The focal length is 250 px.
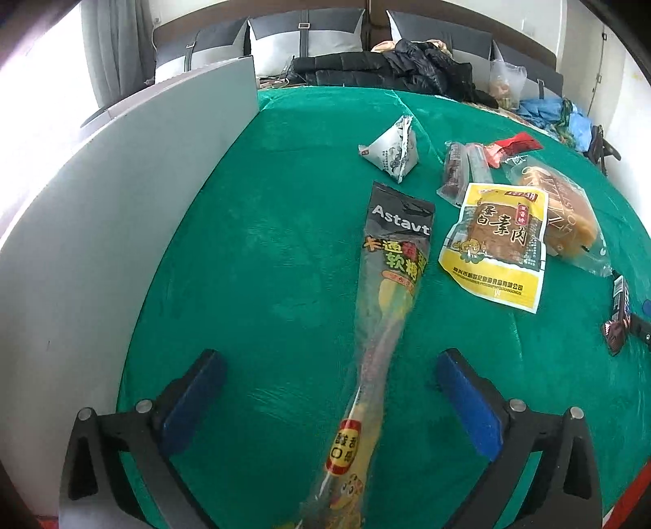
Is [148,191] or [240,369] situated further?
[148,191]

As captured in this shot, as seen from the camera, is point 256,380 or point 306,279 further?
point 306,279

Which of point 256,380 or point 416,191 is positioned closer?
point 256,380

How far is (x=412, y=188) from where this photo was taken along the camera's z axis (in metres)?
0.19

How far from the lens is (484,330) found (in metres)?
0.12

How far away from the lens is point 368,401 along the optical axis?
89 mm

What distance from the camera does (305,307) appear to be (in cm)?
13.0

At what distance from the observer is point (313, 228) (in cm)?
16.4

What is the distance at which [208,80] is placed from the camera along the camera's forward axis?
171 mm

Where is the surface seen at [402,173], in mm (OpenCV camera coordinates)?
(61, -88, 190)

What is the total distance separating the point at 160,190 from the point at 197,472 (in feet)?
0.58

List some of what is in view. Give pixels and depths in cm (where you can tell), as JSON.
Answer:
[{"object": "yellow pack", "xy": [499, 244], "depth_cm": 13.3}, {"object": "red pack", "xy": [513, 149], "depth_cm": 23.2}, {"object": "triangular white pack", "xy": [393, 153], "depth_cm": 18.8}, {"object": "green cloth", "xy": [265, 244], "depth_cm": 15.6}, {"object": "bagged bread", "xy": [566, 212]}, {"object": "white box wall", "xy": [134, 212], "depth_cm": 12.0}]

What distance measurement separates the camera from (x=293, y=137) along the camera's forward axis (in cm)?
25.3

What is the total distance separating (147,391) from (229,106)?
0.955 ft

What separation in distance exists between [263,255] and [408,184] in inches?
5.29

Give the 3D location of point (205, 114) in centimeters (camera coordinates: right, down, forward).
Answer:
(-12.0, -15.9, 18.3)

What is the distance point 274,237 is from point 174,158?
11.0 centimetres

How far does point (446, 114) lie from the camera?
0.34 metres
